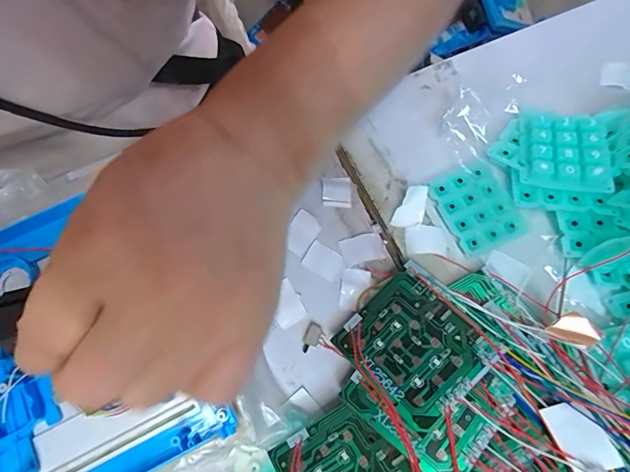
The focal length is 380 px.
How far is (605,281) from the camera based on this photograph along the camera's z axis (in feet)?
0.88

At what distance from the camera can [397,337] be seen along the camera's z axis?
0.24 metres

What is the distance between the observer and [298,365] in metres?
0.25

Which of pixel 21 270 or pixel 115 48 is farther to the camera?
pixel 21 270

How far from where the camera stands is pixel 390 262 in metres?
0.28

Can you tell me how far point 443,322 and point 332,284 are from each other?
0.07 m

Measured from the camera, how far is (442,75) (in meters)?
0.31

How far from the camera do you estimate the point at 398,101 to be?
0.30 metres

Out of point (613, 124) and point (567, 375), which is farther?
point (613, 124)

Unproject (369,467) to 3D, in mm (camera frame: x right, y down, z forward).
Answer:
(28, 124, 210)

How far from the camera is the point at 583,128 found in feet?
0.88

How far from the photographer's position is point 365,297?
0.26m

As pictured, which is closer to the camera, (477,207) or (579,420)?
(579,420)

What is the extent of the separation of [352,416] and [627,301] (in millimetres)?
190

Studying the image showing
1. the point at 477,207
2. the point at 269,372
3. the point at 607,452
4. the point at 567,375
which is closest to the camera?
the point at 607,452

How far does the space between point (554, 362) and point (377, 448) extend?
0.10 meters

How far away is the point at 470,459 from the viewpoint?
0.676 ft

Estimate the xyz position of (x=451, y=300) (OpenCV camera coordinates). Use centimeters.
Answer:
(8.0, 3.8, 23.7)

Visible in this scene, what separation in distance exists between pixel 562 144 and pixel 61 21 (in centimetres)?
29.8

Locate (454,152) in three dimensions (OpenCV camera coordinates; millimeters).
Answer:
(95, -58, 277)

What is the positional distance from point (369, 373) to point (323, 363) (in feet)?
0.12

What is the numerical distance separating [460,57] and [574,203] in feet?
0.46

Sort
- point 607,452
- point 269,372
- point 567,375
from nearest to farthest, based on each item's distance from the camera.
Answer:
1. point 607,452
2. point 567,375
3. point 269,372
